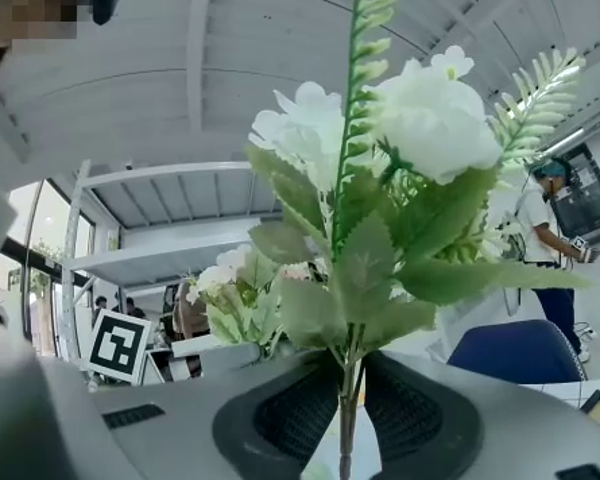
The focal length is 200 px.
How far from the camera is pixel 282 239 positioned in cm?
10.8

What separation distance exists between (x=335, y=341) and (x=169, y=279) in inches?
59.89

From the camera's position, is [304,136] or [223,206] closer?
[304,136]

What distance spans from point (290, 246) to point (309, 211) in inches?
0.81

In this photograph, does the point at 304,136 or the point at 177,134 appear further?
the point at 177,134

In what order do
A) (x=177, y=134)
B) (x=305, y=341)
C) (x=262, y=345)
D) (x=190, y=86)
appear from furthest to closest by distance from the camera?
(x=177, y=134) → (x=190, y=86) → (x=262, y=345) → (x=305, y=341)

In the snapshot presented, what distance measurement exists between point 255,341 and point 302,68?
205.4 centimetres

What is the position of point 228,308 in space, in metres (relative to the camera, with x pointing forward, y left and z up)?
(0.258, 0.094, -0.086)

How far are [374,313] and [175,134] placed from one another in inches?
88.69

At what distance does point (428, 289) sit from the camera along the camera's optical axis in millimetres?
76

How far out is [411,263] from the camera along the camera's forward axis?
0.078 m

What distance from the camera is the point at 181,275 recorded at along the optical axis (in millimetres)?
1332

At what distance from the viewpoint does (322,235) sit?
3.80 inches

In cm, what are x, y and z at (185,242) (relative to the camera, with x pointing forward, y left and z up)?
(91.2, 52.3, -0.6)

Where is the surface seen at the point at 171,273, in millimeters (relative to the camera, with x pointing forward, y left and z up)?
(1240, 818, -197)

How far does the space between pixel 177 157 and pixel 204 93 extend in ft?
2.241

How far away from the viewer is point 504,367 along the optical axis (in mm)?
275

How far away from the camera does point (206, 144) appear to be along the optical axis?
1918 millimetres

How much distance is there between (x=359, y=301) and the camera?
8.4cm

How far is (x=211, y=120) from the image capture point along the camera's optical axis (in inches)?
69.58

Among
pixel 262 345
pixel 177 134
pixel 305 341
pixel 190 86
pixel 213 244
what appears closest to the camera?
pixel 305 341

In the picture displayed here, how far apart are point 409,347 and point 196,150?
2.476 metres

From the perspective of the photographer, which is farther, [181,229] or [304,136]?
[181,229]
